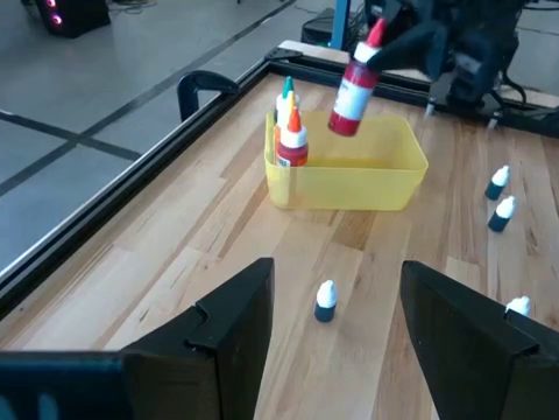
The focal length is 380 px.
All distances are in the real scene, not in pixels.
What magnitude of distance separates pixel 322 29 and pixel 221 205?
6.060 ft

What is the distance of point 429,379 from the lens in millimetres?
85

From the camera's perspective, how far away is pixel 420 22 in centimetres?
38.9

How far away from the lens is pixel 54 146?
79.29 inches

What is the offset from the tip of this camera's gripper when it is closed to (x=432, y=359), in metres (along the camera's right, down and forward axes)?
(0.016, 0.014, -0.025)

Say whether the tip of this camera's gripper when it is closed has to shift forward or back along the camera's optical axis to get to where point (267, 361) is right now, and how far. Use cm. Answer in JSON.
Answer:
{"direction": "forward", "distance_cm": 21.1}

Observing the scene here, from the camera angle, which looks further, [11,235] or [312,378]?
[11,235]

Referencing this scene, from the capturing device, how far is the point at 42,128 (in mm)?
2133

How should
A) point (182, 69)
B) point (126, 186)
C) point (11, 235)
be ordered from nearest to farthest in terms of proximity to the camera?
1. point (126, 186)
2. point (11, 235)
3. point (182, 69)

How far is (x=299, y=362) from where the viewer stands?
1.045ft

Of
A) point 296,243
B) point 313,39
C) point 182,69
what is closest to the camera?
point 296,243

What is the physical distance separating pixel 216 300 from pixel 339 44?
191.2 cm

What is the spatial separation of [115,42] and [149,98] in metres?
1.039

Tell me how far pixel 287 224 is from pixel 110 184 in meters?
0.213

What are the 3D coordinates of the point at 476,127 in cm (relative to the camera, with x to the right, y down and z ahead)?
(33.9, -14.1, 62.1)

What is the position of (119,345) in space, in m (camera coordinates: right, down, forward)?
(-0.135, 0.115, 0.328)

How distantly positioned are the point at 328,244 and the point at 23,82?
282.5 cm

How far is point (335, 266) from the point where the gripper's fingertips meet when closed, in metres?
0.293

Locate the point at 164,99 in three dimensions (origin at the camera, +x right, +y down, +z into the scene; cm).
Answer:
(-71.4, -68.9, 242.8)

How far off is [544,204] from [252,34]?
335.4 cm

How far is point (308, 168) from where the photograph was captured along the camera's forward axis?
414mm

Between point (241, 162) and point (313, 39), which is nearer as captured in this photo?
point (241, 162)

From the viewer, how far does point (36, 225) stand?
1.594m

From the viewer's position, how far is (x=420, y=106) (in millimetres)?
668

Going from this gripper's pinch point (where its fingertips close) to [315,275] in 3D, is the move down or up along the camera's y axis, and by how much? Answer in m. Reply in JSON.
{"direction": "down", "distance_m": 0.047}

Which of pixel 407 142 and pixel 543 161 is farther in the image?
pixel 543 161

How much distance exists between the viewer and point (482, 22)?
38.3 centimetres
